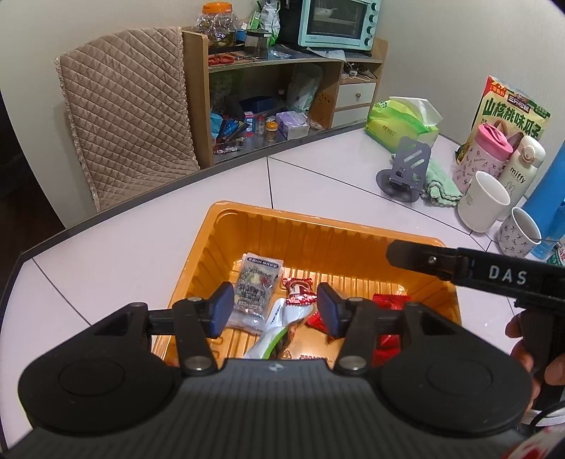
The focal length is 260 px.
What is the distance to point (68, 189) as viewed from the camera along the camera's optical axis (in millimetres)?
959

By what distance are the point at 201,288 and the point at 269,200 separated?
188 millimetres

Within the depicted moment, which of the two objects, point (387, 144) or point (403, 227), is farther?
point (387, 144)

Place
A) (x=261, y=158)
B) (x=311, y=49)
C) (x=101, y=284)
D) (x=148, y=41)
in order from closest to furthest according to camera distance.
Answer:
(x=101, y=284), (x=261, y=158), (x=148, y=41), (x=311, y=49)

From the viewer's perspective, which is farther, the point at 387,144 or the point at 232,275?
the point at 387,144

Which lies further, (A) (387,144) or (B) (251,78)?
(B) (251,78)

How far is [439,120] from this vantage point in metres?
0.420

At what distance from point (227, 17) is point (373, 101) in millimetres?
836

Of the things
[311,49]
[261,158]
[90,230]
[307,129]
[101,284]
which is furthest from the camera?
[307,129]

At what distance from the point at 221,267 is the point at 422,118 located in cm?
47.2

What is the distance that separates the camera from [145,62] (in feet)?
2.148

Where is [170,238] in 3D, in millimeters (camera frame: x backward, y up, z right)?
(-323, -20, -137)

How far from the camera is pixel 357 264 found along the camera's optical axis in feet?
0.955

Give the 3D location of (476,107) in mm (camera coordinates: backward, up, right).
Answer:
(-785, 485, 846)

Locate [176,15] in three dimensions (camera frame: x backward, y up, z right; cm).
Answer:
(-73.1, 81.1, -38.7)

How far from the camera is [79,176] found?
964mm

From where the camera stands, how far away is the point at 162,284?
28.0 cm

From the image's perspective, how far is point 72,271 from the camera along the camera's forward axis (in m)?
0.269

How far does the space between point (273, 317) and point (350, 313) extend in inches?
6.59

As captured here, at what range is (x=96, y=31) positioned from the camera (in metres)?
0.595

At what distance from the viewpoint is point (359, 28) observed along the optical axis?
2.977ft

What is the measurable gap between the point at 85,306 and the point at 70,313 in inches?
0.97

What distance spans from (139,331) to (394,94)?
1.363 metres
